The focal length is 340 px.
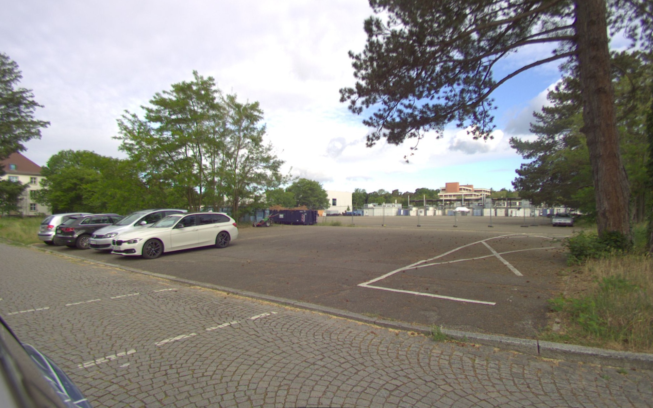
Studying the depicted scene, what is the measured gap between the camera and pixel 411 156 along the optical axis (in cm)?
1236

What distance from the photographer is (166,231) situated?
11581 mm

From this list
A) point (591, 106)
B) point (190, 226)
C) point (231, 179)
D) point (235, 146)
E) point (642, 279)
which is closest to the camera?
point (642, 279)

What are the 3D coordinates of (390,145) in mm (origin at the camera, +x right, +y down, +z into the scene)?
(2703, -2187, 13180)

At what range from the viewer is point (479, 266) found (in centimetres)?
836

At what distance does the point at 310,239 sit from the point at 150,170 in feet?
38.4

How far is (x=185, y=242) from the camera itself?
12096mm

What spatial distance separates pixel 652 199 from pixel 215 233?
507 inches

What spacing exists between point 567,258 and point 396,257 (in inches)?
179

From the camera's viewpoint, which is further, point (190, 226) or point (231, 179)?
point (231, 179)

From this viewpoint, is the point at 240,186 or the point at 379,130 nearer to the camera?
the point at 379,130

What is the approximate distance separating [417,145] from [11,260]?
14388mm

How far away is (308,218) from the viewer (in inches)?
1395

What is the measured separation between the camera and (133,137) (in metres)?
18.8

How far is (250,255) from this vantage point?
1141 centimetres

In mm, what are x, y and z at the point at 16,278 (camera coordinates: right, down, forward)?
(-7207, 1730, 8017)

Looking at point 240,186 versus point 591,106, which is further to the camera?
point 240,186

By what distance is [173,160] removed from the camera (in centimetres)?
2407

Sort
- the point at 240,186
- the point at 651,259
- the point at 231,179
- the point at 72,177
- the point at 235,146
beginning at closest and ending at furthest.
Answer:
1. the point at 651,259
2. the point at 231,179
3. the point at 240,186
4. the point at 235,146
5. the point at 72,177

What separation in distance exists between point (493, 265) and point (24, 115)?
86787 mm

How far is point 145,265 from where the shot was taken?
397 inches

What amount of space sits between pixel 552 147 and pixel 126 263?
48918mm

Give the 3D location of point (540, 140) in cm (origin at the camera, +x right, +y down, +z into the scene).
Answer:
(2744, -752, 4242)
